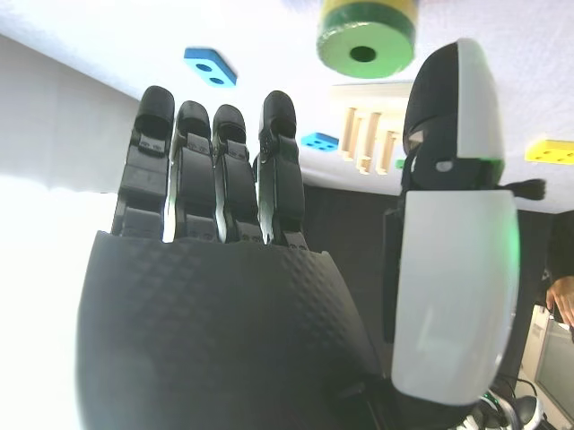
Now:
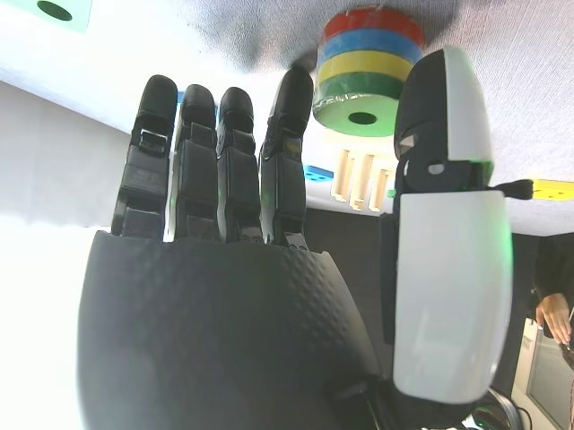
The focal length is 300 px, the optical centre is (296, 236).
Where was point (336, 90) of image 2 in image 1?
[337, 20]
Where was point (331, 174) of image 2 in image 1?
[337, 141]
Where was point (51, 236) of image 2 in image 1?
[69, 200]
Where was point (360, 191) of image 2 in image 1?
[365, 148]
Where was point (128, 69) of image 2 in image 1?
[141, 24]
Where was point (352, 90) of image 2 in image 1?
[352, 19]
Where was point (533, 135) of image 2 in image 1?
[537, 85]
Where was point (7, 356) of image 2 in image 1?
[30, 314]
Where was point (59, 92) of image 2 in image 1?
[75, 55]
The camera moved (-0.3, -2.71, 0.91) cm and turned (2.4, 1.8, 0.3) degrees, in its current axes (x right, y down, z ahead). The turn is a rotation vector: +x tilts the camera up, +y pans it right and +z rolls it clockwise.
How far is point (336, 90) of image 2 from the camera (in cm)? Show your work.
Match in image 1: (337, 20)
Lens distortion: small
With the camera's turn undone = (337, 20) rotated by (-2.4, -1.8, -0.3) degrees = (325, 39)
Disparity in y = 39 - 90 = -51 px
Pixels from centre = 39 - 236 = -197 px
Depth = (focal length · move down - pixels from centre · move ahead) / disparity = (300 · (-2.71) - (-197) · 0.91) / (-51) = (-813 - (-179.27)) / (-51) = -633.73 / (-51) = 12.4 cm
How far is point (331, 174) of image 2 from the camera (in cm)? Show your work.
Match in image 1: (337, 141)
Lens distortion: small
With the camera's turn undone = (337, 141) rotated by (-2.4, -1.8, -0.3) degrees = (327, 155)
Disparity in y = 155 - 174 = -19 px
Pixels from centre = 155 - 236 = -81 px
Depth = (focal length · move down - pixels from centre · move ahead) / disparity = (300 · (-2.71) - (-81) · 0.91) / (-19) = (-813 - (-73.71)) / (-19) = -739.29 / (-19) = 38.9 cm
